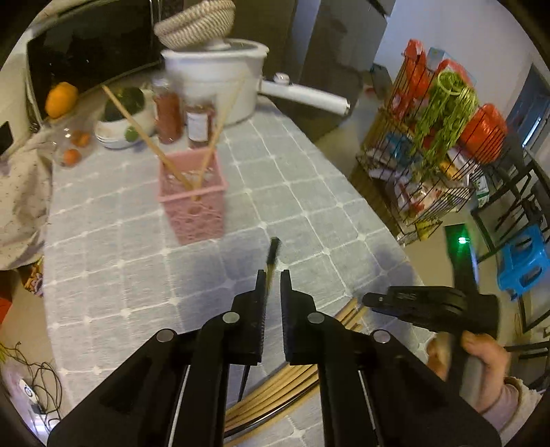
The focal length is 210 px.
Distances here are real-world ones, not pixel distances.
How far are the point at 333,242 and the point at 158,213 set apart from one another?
0.898 feet

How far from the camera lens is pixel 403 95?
0.39 m

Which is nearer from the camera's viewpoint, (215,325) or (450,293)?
(215,325)

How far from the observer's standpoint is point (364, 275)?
0.29 metres

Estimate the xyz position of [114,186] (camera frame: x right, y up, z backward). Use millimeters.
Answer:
(-292, 71, -300)

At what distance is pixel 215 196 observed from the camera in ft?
0.73

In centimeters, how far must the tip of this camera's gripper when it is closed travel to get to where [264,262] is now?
15.1

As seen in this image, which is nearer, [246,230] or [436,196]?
[246,230]

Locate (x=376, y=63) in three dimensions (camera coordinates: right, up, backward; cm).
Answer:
(122.0, 194.0, -175.8)

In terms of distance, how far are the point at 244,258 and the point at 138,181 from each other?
241 mm

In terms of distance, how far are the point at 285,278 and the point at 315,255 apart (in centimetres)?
18.9

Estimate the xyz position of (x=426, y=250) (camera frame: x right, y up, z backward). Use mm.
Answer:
(675, -114, -765)

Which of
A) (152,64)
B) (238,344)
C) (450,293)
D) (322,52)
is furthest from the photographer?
(322,52)

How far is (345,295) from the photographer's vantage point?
26.7 centimetres

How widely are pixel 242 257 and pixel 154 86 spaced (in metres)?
0.34

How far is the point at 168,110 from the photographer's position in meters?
0.32

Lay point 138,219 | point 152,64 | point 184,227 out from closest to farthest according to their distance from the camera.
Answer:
point 184,227, point 138,219, point 152,64

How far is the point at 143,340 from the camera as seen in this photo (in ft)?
0.62

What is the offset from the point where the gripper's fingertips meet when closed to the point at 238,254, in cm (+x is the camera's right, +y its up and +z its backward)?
(-4.9, -0.5, -15.0)

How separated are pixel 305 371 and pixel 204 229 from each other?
0.711ft

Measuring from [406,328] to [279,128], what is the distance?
1.572 ft

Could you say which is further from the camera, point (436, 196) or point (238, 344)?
point (436, 196)

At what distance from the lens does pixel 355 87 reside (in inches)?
36.81

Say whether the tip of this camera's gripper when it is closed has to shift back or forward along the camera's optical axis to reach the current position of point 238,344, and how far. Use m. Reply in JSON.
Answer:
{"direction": "back", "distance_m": 0.065}

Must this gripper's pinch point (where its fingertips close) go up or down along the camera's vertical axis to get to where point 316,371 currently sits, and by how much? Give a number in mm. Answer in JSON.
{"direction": "down", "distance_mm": 139}

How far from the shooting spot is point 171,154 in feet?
0.75

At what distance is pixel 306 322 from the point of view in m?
0.07
